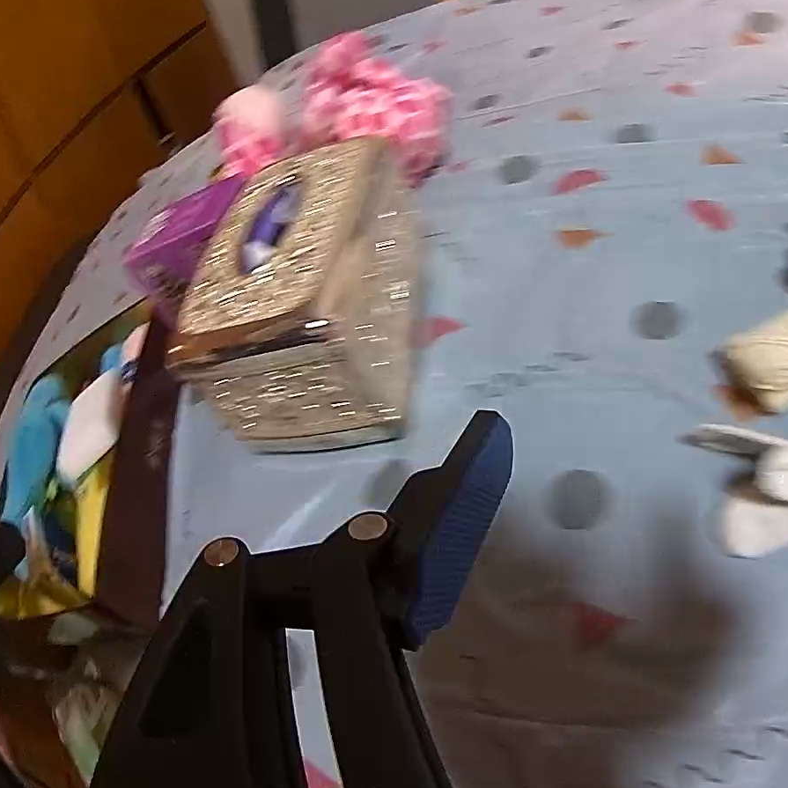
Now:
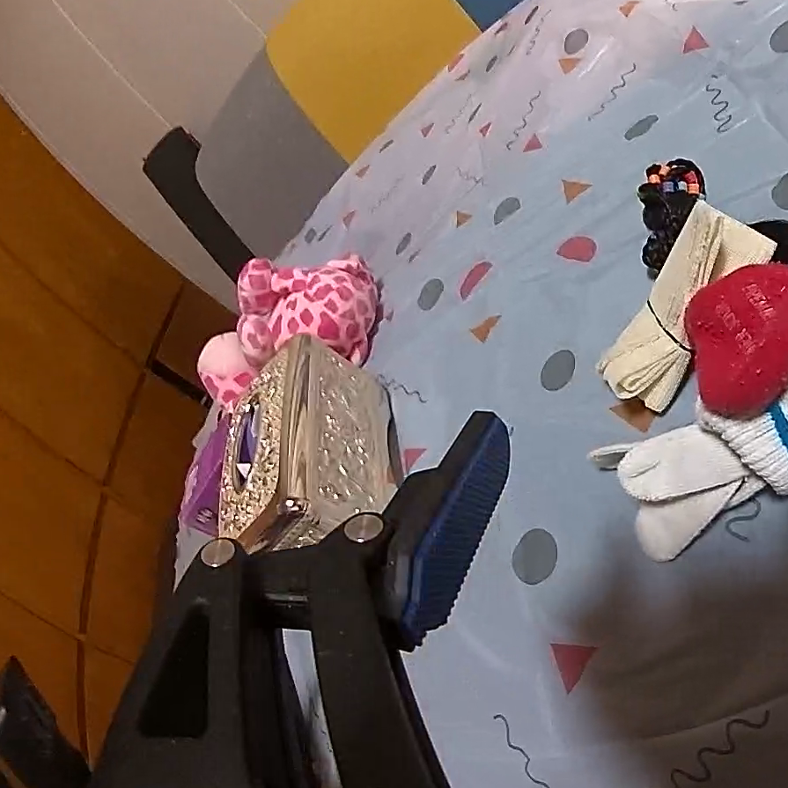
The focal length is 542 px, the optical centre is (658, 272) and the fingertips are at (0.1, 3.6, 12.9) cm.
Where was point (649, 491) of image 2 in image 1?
[779, 489]
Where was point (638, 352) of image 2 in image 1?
[787, 351]
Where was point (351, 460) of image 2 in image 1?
[384, 304]
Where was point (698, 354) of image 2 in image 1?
out of view
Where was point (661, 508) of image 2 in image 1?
[769, 507]
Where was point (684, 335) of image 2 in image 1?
out of view
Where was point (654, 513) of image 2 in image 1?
[754, 509]
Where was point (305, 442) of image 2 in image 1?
[352, 265]
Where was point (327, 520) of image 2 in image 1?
[347, 365]
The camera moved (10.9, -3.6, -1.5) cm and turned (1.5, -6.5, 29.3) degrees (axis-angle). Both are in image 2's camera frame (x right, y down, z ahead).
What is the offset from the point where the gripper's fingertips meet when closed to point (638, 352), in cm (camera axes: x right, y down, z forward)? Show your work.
Match in image 1: (787, 351)
Lens distortion: small
Without the rotation = (787, 351) rotated by (-1.5, 6.5, -29.3) degrees = (879, 276)
Shift in x = 879 - 638 = 241 px
Pixels from centre = 879 - 658 = 221 px
Depth = (focal length · move right - pixels from centre · move ahead) / shift = (542 · 10.9 - 221 · (-1.5)) / 241 = (5907.8 - (-331.5)) / 241 = 6239.3 / 241 = 25.9 cm
Right of the camera = (x - centre x) · depth / focal length = (638 - 658) · 25.9 / 542 = -1.0 cm
Down from the camera = (y - centre y) · depth / focal length = (352 - 272) · 25.9 / 542 = 3.8 cm
Offset = (right, down, depth) - fingertips = (-1.0, 3.8, 25.9) - (0.1, 3.6, 12.9) = (-1.1, 0.2, 13.0) cm
Would closing now pinch that exact spot? no
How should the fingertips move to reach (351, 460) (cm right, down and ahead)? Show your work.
Match in image 1: (384, 304)
Lens distortion: too large to triangulate
Depth ≈ 28.9 cm
Right of the camera ≈ -19.4 cm
Down from the camera ≈ 11.9 cm
Offset = (right, down, depth) - fingertips = (-19.4, 11.9, 28.9) - (0.1, 3.6, 12.9) = (-19.5, 8.3, 16.0) cm
Would closing now pinch that exact spot? no
